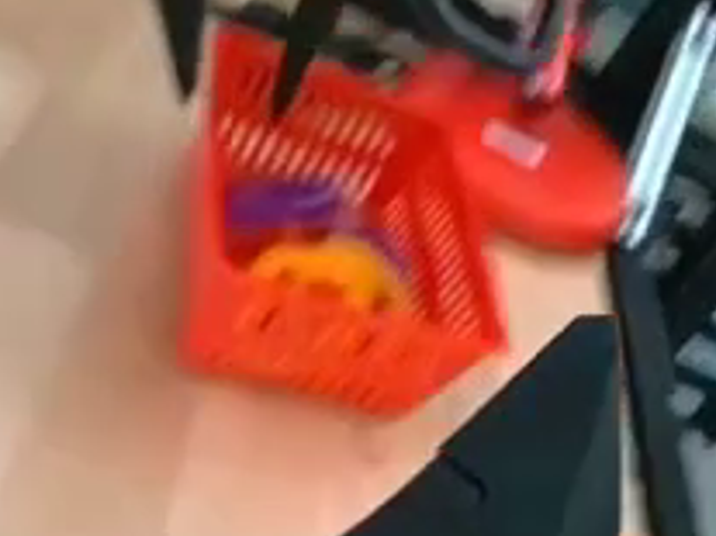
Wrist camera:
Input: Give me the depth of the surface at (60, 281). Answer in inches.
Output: 18.3 inches
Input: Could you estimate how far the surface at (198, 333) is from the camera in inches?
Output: 18.0 inches
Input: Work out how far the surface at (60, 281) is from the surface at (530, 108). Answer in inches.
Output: 15.7 inches
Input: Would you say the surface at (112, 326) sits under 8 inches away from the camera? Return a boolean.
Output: false
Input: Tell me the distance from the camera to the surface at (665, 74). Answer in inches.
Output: 30.0 inches
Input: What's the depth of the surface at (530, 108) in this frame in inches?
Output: 30.3 inches
